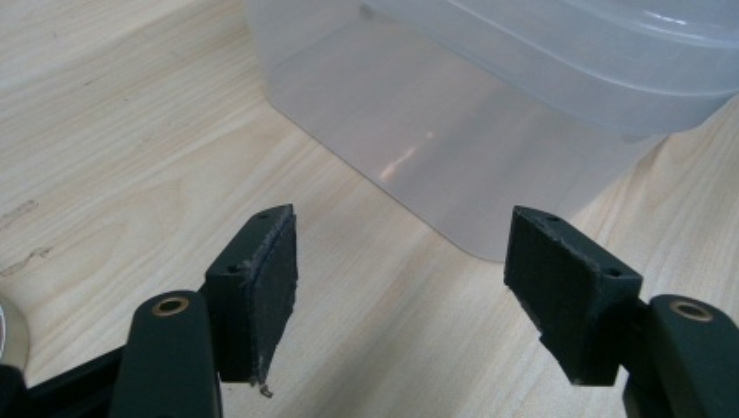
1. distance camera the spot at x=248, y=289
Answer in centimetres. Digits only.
6.8
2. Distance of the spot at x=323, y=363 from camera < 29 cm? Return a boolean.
True
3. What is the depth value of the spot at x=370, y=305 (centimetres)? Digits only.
15.4
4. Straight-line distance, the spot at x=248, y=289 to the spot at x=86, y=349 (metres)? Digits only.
0.114
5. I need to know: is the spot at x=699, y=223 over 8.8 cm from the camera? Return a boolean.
True
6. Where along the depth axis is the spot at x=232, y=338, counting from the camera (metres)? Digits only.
0.070
